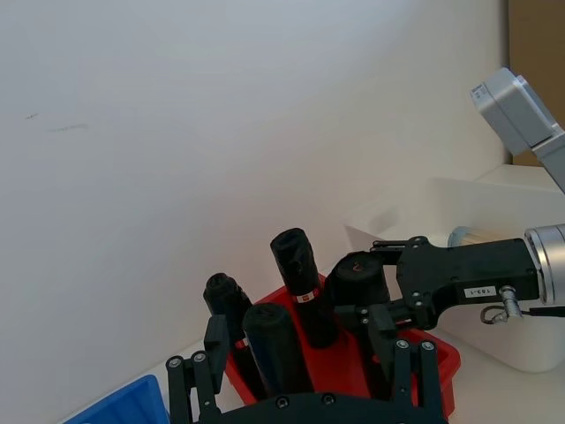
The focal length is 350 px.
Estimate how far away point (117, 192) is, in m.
0.450
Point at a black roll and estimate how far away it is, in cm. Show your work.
Pixel: (269, 329)
Edges: (255, 358), (298, 342)
Span in pixels = sqrt((298 - 255)^2 + (358 - 342)^2) = 46 px
True span: about 3.7 cm
Distance = focal length * true span / span in pixels = 350 * 3.7 / 46 = 28.2 cm
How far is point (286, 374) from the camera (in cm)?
28.3
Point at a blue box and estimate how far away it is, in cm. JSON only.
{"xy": [136, 404], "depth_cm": 38.4}
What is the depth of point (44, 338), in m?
0.436
